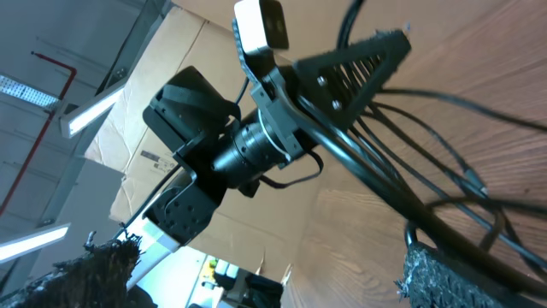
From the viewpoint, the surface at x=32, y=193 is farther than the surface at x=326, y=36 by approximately 1885 millimeters.
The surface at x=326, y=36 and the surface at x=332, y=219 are 530 millimeters apart.
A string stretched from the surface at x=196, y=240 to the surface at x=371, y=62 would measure 907 millimeters.
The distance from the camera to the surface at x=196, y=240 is 959 millimeters.
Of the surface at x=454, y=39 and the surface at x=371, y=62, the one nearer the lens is the surface at x=371, y=62.
